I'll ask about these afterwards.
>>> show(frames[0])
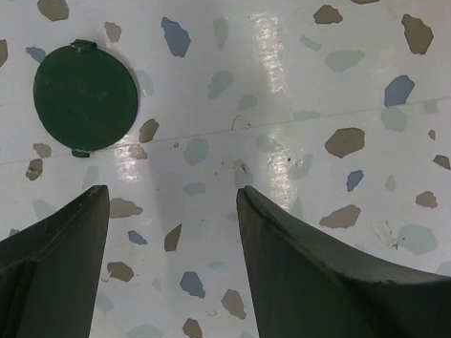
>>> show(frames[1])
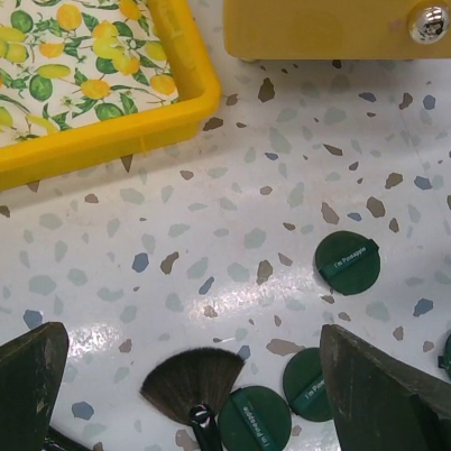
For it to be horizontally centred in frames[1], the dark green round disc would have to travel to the left.
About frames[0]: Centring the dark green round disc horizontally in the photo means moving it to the right.
